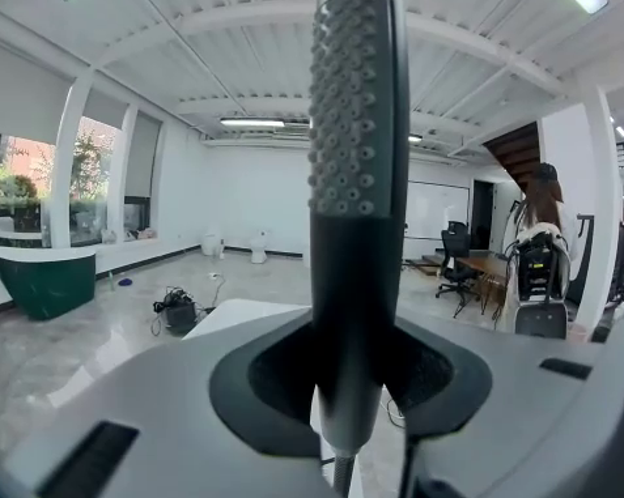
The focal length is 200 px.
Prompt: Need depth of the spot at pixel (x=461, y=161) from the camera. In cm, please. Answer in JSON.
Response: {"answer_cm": 330.8}

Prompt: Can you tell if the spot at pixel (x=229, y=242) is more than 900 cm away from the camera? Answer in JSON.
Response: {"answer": false}

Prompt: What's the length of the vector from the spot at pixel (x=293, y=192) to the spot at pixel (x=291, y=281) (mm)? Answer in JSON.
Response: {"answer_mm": 2079}

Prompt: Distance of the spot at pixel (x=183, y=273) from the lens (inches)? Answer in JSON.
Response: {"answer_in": 119.4}

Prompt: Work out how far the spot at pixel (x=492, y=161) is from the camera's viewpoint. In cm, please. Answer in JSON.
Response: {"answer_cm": 310.1}

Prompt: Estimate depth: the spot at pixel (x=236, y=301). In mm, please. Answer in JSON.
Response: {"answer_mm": 1297}

